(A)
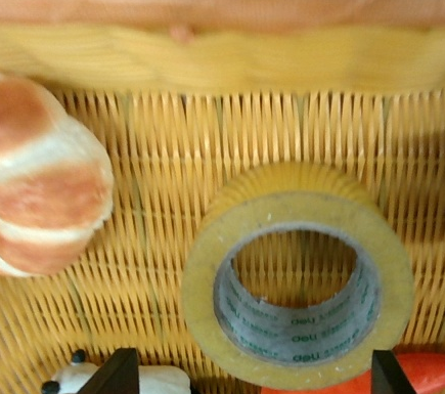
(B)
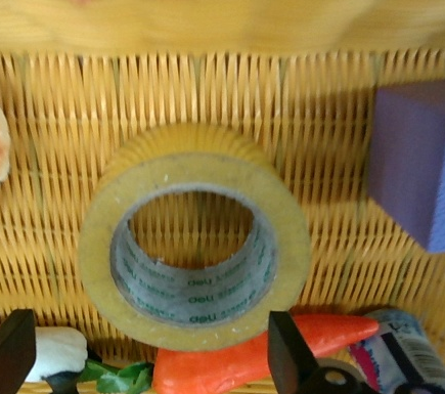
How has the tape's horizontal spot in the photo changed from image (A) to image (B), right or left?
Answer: left
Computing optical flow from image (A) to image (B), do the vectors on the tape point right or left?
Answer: left
